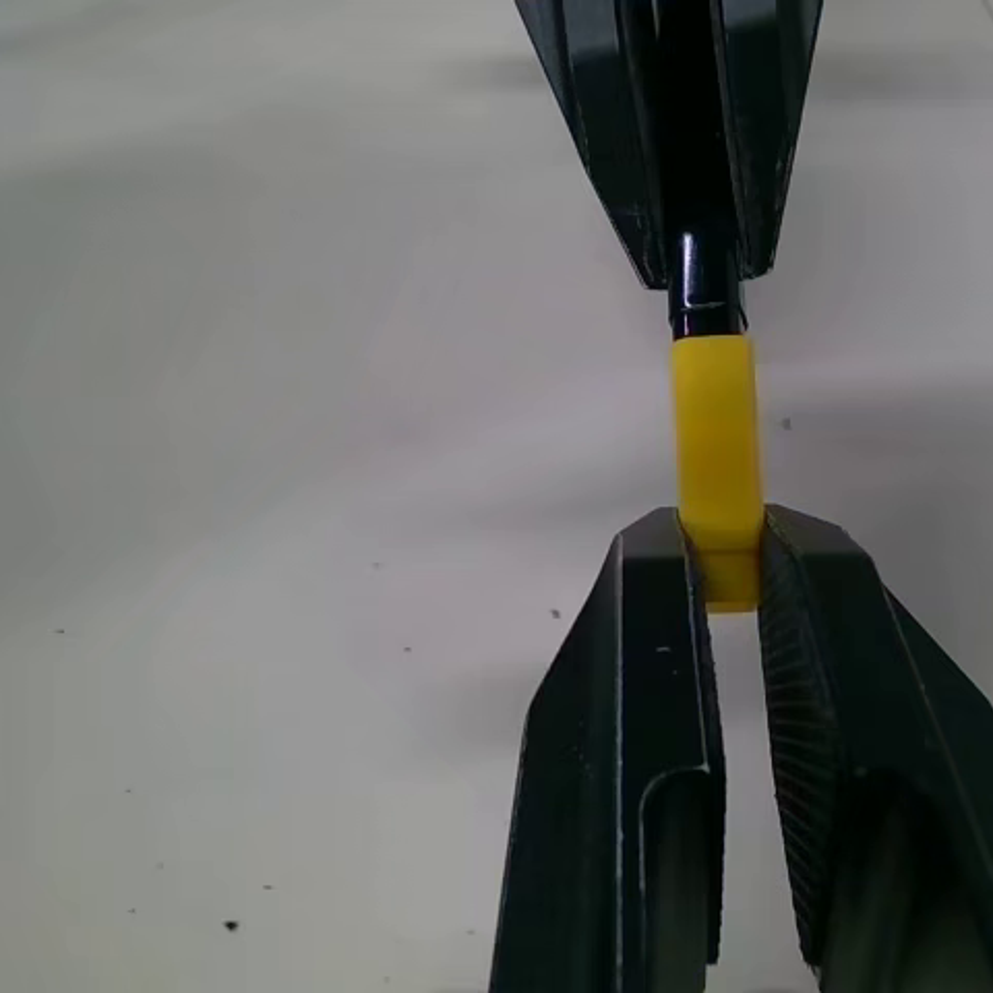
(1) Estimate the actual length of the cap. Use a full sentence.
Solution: The actual length of the cap is close to 1.3 inches.
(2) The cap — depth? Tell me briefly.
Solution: The scene depth at the cap is 3.7 inches.
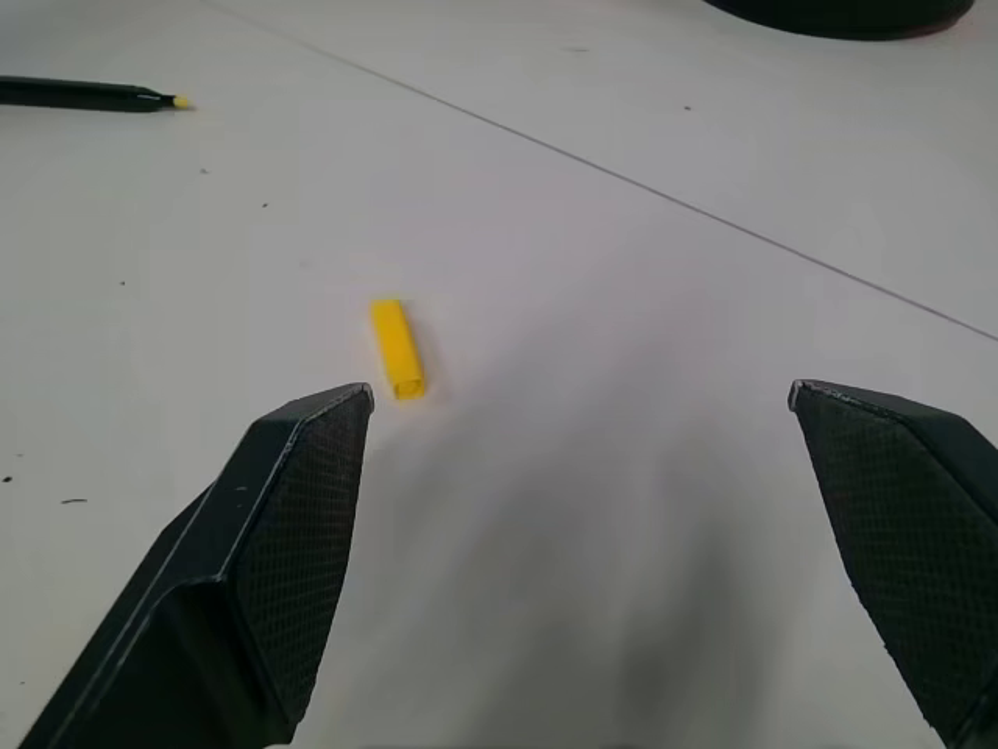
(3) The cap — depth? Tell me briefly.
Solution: The scene depth at the cap is 6.6 inches.
